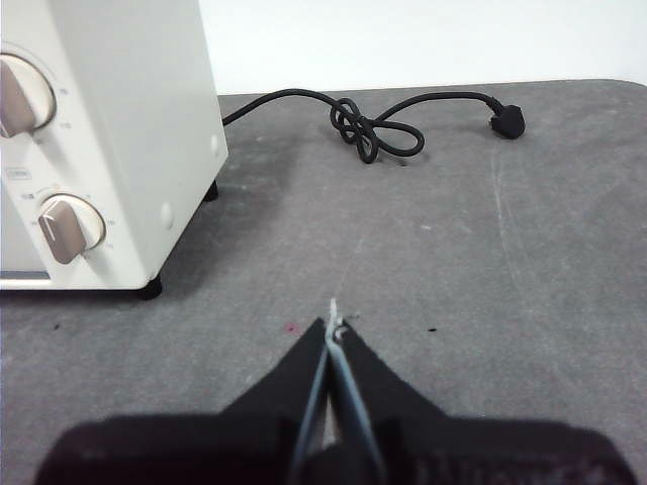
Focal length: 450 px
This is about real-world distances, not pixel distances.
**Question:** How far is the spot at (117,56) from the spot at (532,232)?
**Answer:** Close to 31.8 centimeters.

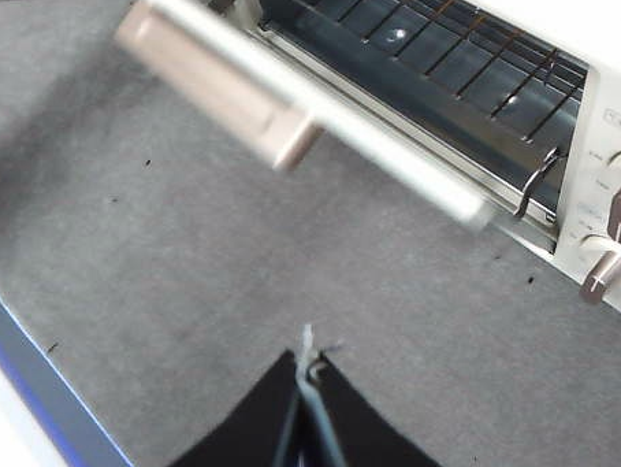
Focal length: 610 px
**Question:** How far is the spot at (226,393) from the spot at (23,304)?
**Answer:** Close to 18.5 centimeters.

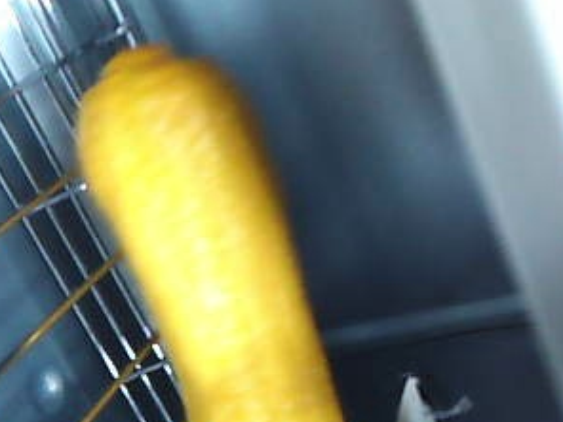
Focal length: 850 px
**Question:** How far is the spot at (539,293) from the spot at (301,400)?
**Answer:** Close to 5.0 centimeters.

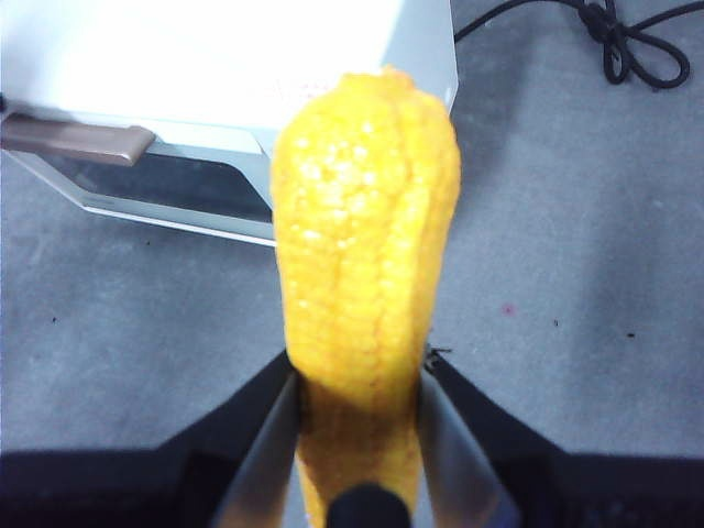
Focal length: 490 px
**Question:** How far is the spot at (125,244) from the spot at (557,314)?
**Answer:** Close to 44.5 centimeters.

